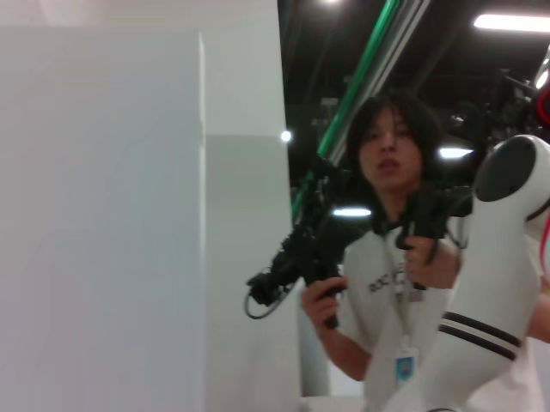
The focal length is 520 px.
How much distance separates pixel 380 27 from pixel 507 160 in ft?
9.740

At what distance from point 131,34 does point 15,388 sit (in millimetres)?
584

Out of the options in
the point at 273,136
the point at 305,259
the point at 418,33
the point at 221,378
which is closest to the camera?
the point at 305,259

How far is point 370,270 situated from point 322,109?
11.228 feet

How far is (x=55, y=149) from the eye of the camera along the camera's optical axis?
809 millimetres

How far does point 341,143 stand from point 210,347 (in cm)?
273.6

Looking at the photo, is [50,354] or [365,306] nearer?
[50,354]

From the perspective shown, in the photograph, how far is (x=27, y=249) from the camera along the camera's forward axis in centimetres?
74.6

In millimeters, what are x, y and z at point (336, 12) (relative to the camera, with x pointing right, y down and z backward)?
(461, -1352, -3627)

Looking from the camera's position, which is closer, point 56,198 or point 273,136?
point 56,198

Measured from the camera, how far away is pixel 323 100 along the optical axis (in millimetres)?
4365

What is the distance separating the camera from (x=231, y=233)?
1774mm

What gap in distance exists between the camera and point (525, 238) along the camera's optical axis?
441mm

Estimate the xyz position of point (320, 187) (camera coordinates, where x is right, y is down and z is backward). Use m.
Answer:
(0.133, -0.053, -1.342)

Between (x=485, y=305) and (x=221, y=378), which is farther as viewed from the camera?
(x=221, y=378)

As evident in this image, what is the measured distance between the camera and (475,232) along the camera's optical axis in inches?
18.90

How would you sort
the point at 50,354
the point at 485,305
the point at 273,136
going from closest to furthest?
the point at 485,305, the point at 50,354, the point at 273,136

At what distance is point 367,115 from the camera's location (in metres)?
1.198

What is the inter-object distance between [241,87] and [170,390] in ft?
4.758

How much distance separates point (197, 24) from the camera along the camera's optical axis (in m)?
2.050

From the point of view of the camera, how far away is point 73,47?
34.76 inches

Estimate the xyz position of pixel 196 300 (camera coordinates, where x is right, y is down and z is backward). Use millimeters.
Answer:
(-105, 133, -751)

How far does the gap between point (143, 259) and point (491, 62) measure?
13.502 feet
